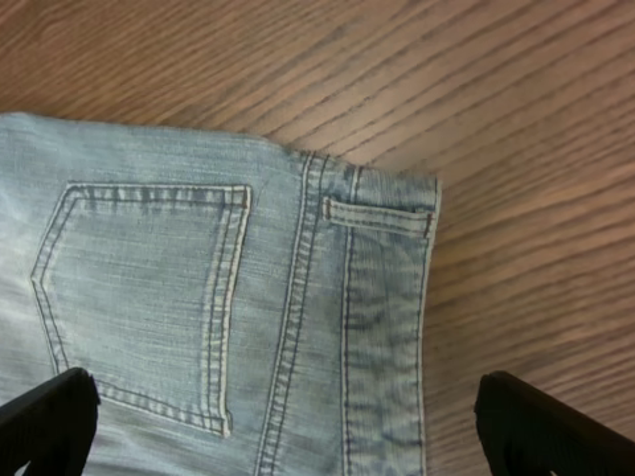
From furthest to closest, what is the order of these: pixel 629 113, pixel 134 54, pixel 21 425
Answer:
pixel 134 54 → pixel 629 113 → pixel 21 425

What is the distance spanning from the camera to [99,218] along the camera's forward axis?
243 mm

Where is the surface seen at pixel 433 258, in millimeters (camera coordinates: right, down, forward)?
(58, 10, 223)

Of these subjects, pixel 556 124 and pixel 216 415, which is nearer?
pixel 556 124

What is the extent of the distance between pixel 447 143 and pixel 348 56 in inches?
2.65

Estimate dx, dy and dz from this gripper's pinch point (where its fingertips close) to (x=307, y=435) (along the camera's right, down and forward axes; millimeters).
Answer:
(1, 75, 142)

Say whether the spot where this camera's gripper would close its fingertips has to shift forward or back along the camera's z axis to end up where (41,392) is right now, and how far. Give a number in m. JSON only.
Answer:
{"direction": "back", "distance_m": 0.019}

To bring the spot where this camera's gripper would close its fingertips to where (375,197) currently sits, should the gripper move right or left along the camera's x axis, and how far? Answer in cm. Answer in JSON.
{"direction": "right", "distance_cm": 3.6}

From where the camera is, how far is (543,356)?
0.722 feet

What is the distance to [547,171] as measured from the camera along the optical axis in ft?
0.703

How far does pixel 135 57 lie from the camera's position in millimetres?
234

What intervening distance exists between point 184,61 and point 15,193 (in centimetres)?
13.3

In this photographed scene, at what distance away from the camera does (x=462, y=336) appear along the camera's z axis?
0.734 feet

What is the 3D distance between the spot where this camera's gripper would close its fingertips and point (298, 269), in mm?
138

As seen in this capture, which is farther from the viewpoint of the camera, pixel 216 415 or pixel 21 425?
pixel 216 415

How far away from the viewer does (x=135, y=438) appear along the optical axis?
0.249 metres

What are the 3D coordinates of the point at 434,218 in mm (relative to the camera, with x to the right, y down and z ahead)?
(59, -10, 222)

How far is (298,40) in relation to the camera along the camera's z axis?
0.223 m

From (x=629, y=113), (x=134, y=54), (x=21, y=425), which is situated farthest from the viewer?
(x=134, y=54)

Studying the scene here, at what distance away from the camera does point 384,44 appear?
21.9 centimetres

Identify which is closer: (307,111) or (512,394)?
(512,394)

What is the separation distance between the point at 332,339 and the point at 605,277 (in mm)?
135

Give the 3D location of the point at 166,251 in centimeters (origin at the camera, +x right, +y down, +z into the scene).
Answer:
(-8.7, 0.8, 23.9)

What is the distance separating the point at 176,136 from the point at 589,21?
21.2 cm

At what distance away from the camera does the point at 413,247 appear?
0.224 metres

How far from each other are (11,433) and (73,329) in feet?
0.693
